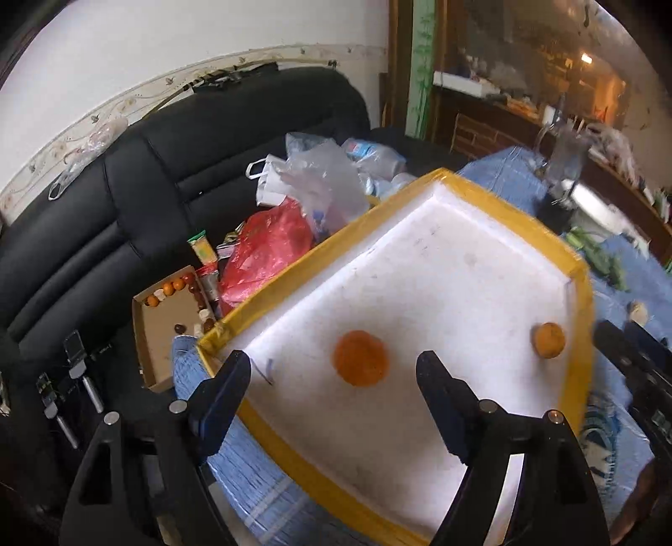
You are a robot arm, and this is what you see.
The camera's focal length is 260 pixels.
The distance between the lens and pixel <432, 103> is 844 mm.
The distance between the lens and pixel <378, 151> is 713 mm.
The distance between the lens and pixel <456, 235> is 242 mm.
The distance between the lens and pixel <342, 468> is 119 mm.
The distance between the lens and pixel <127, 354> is 509 mm.
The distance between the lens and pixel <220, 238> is 703 mm.
